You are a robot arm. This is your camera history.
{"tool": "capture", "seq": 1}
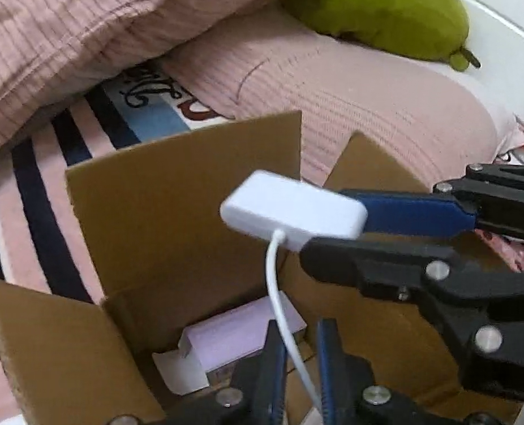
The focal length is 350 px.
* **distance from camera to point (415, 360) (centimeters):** 17.1
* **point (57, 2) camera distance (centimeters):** 29.3
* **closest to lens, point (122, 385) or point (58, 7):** point (122, 385)
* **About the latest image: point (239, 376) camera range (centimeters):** 8.9
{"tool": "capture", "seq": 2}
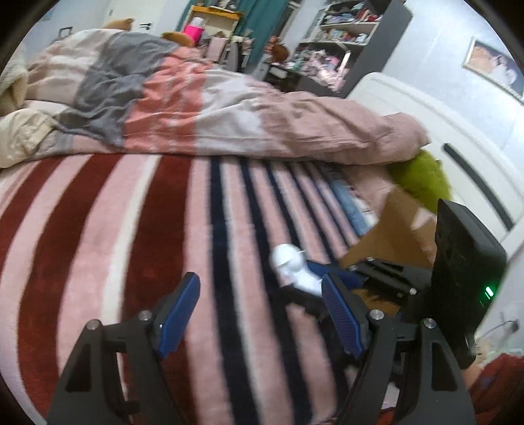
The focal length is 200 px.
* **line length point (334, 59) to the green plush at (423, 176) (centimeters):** 167.3
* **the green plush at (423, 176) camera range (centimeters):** 57.7
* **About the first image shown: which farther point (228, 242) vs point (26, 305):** point (228, 242)
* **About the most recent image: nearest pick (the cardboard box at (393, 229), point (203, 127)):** cardboard box at (393, 229)
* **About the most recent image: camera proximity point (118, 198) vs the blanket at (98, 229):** blanket at (98, 229)
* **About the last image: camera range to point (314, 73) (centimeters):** 125.2
